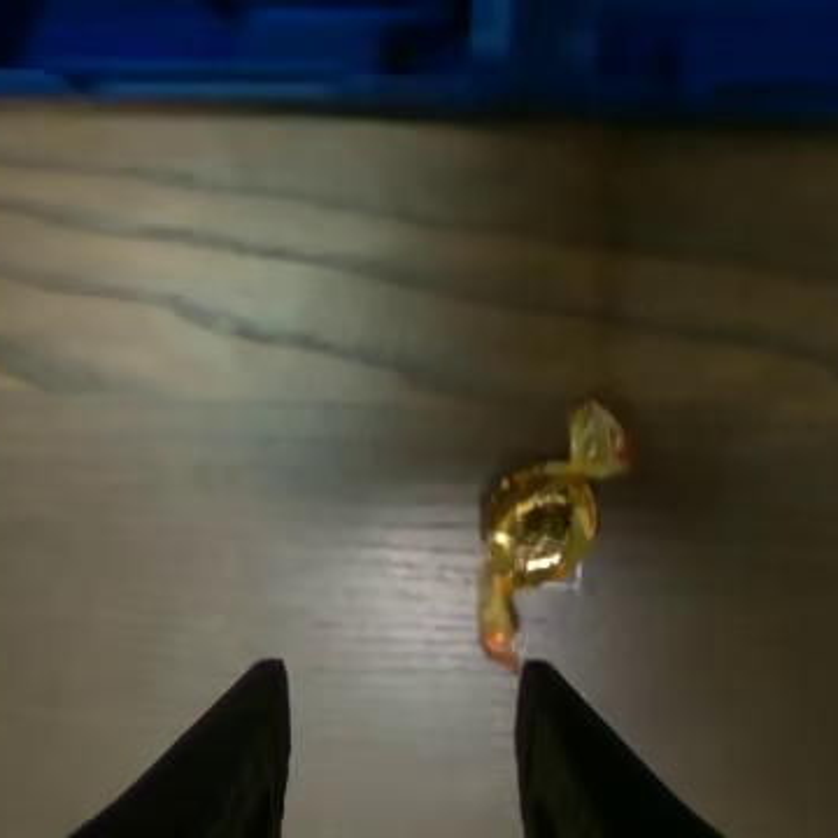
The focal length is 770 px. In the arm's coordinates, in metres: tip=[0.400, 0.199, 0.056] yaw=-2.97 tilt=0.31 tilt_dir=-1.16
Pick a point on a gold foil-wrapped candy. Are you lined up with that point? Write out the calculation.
Gold foil-wrapped candy: pixel (538, 503)
Going straight down, the gripper lands at: (441, 505)
Gap right in the image ~ 0.020 m
Gap up in the image ~ 0.006 m
Image right, in the arm's axes = (cos(yaw), sin(yaw)) = (cos(-2.97), sin(-2.97)) = (-0.985, -0.171)
Image up, in the arm's axes = (-sin(yaw), cos(yaw)) = (0.171, -0.985)
Move = gap right * image right + gap up * image up = 0.020 * (-0.985, -0.171) + 0.006 * (0.171, -0.985) = (-0.019, -0.009) m
Goal = tip + move = (0.400, 0.199) + (-0.019, -0.009) = (0.381, 0.190) m
Length of the move = sqrt((-0.019)**2 + (-0.009)**2) = 0.021 m
Lined up (within 0.02 m)? 0.021 >= 0.02, so no
